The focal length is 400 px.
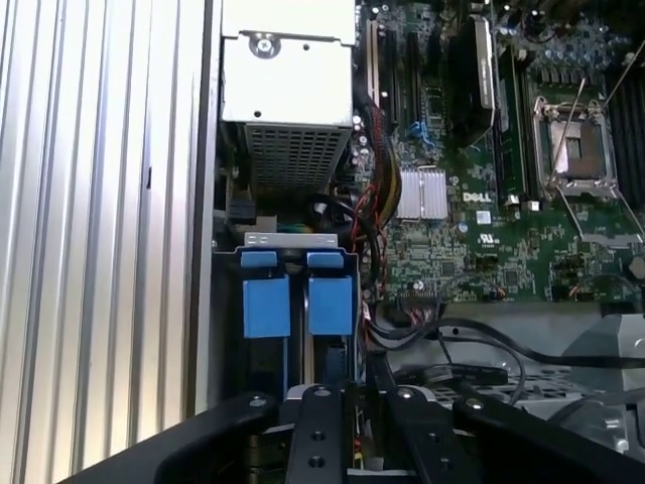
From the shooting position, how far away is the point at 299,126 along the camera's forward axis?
0.621 feet

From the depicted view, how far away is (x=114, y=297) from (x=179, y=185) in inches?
4.18

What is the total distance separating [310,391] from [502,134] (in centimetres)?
32.2

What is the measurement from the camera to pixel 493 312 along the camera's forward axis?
1.152 feet

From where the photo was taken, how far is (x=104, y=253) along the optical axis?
32.1cm

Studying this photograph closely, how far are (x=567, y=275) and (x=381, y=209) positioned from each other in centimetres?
20.2

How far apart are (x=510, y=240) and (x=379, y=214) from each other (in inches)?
5.85

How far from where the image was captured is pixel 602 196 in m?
0.362

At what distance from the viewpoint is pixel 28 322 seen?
30.5 cm

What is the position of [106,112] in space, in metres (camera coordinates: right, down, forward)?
(-0.184, -0.115, 0.337)

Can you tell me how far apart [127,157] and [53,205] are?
0.226 feet

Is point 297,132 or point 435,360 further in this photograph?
point 435,360

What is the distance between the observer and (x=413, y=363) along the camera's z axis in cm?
33.2

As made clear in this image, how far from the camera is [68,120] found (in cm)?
33.1

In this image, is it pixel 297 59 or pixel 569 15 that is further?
pixel 569 15

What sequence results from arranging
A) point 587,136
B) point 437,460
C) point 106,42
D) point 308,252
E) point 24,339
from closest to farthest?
point 437,460
point 308,252
point 24,339
point 106,42
point 587,136

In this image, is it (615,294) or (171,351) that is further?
(615,294)

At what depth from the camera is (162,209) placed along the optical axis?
33.4cm

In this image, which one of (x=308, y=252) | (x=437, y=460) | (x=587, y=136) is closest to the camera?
(x=437, y=460)

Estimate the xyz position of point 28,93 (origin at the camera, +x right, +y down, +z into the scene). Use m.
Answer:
(-0.245, -0.129, 0.330)

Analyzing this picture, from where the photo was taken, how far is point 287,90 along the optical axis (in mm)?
189

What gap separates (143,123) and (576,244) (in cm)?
40.1

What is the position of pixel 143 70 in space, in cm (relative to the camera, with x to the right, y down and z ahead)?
(-15.7, -15.6, 34.9)
